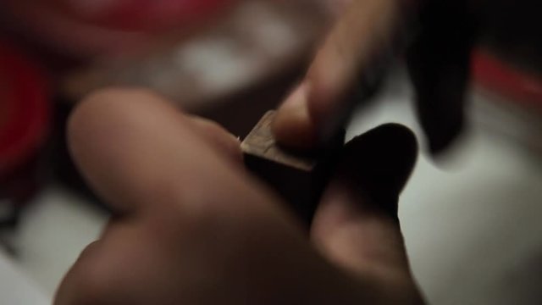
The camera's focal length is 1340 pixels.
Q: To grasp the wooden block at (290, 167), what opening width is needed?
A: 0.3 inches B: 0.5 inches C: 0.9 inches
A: C
